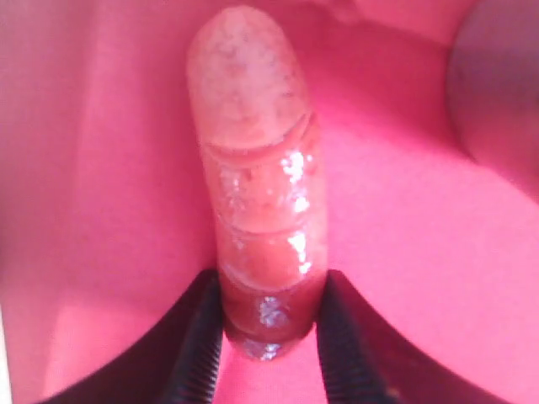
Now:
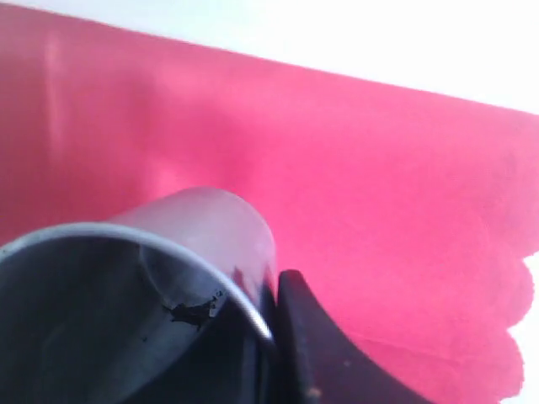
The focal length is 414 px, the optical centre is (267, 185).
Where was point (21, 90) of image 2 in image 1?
out of view
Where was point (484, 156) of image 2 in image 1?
out of view
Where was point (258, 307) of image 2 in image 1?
moved
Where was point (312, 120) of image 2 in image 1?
out of view
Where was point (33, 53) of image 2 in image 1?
out of view
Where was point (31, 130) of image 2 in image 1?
out of view
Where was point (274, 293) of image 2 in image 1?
on the gripper
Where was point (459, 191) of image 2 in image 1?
out of view
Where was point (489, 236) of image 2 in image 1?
out of view
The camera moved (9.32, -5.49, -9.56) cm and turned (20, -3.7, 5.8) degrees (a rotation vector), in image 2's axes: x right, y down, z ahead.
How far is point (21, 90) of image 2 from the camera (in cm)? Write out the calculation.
Match in image 1: out of view, so can't triangulate
Estimated depth ≈ 19.6 cm
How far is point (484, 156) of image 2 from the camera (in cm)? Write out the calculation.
Match in image 1: out of view, so can't triangulate
Estimated depth ≈ 19.3 cm
